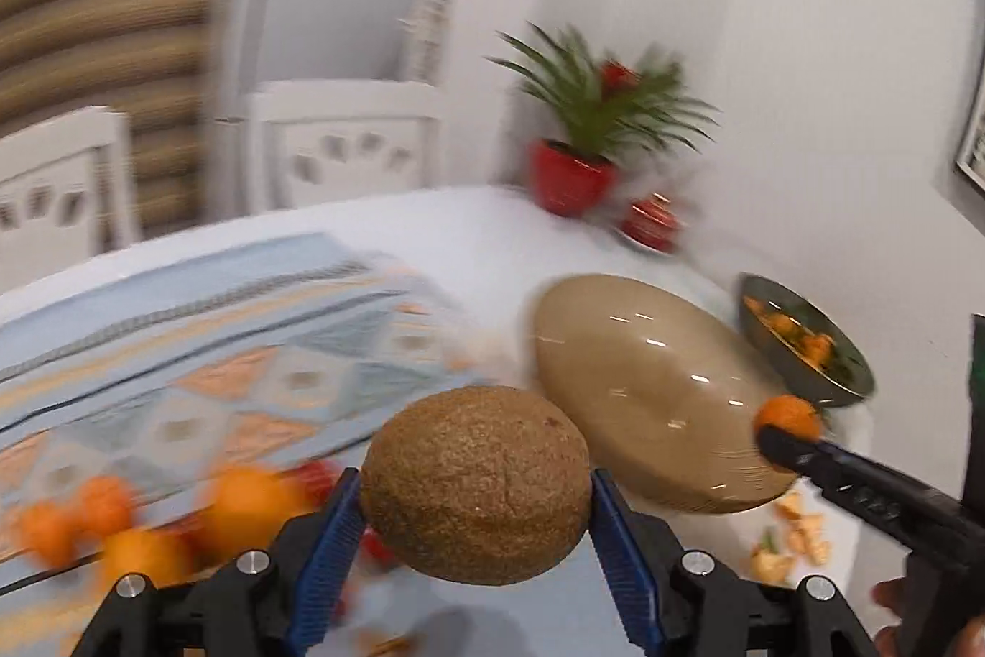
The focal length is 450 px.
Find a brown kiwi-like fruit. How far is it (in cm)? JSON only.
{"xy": [475, 482], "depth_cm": 9.6}
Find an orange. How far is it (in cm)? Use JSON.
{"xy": [252, 502], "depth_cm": 18.9}
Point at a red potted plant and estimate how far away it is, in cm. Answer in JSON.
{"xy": [611, 109], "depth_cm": 59.6}
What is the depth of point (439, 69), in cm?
78.2
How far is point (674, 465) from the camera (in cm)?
34.8
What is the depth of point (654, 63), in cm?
63.1
